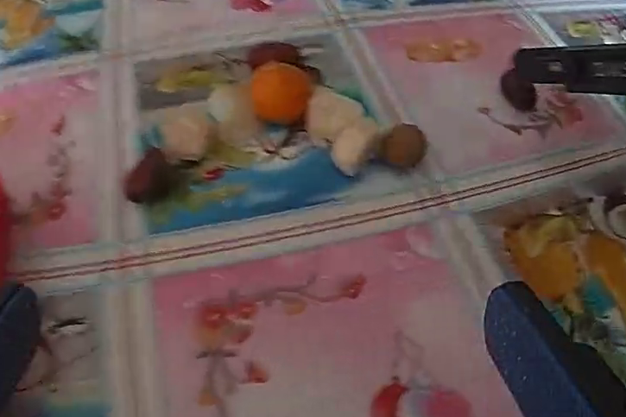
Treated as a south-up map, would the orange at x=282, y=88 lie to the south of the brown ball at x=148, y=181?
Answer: Yes.
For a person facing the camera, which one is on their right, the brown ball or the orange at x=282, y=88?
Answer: The brown ball.
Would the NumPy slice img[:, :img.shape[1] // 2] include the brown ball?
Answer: Yes.
